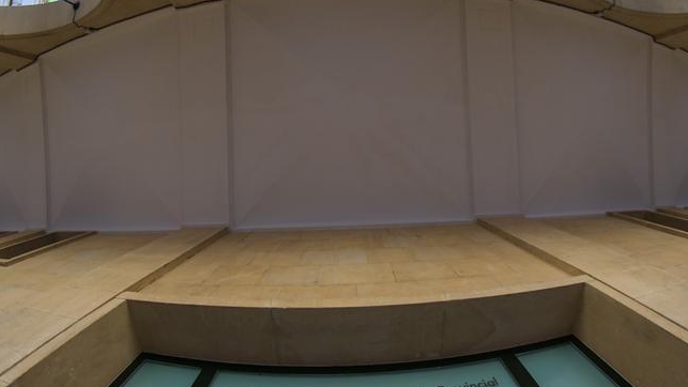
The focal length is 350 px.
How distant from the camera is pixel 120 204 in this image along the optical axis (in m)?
9.71

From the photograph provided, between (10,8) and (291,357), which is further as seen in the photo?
(10,8)

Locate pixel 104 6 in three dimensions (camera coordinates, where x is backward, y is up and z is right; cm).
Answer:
(-855, 427, -552)

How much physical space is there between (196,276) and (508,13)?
945cm

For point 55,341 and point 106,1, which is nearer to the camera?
point 55,341

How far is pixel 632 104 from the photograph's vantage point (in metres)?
10.1

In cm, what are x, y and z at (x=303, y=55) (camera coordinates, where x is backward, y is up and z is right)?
(-912, 343, -100)

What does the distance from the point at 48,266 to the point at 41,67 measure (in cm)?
668

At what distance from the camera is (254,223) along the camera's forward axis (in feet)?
29.8

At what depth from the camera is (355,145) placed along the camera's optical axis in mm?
9261

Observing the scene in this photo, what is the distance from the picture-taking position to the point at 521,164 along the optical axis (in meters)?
9.37

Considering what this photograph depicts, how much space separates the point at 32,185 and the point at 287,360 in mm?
10694

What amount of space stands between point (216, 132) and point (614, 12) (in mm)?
10576

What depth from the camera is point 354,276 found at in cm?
537

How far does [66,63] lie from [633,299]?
525 inches

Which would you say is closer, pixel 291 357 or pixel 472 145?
pixel 291 357

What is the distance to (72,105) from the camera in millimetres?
9920

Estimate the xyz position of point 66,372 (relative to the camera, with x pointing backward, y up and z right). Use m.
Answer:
(-3.63, -1.88, -2.89)

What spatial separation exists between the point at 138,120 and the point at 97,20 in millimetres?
2456

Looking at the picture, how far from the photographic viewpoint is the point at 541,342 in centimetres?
471

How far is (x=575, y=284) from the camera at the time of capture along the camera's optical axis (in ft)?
15.5
